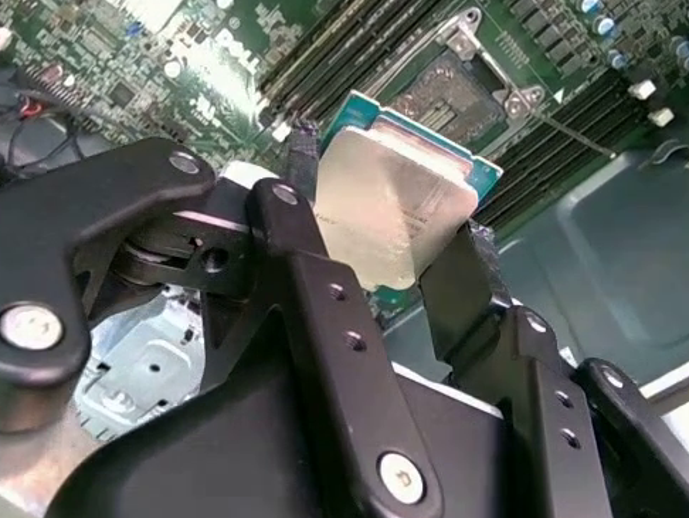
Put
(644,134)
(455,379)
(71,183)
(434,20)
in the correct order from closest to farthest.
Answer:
(71,183) → (455,379) → (434,20) → (644,134)

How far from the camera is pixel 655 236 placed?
0.271 metres

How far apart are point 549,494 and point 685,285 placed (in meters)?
0.205

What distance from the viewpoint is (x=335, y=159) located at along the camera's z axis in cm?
13.6

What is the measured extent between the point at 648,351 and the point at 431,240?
135 mm

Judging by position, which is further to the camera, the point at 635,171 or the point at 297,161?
the point at 635,171

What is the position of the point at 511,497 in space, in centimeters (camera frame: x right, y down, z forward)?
(2.3, 3.3, 7.9)

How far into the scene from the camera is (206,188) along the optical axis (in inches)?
4.05

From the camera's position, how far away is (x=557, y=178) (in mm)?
328

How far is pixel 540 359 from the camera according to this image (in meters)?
0.108

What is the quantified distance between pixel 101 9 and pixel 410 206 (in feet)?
0.739

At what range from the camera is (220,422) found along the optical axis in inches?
2.57

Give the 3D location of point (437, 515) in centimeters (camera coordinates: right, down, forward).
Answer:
(1.0, 2.8, 6.1)

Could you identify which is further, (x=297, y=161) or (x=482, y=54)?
(x=482, y=54)

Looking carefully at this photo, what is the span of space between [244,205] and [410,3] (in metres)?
0.207

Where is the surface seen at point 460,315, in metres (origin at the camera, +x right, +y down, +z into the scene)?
(0.027, 0.013, 0.135)

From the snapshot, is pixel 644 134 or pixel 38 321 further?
pixel 644 134

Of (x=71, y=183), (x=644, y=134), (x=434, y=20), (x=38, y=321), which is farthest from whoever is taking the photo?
(x=644, y=134)

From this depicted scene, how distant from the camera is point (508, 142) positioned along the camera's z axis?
1.040 feet

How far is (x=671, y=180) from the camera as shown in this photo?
0.944ft

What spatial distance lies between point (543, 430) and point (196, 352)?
0.243 m

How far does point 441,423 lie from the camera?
84 millimetres

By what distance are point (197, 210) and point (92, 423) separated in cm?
28.3
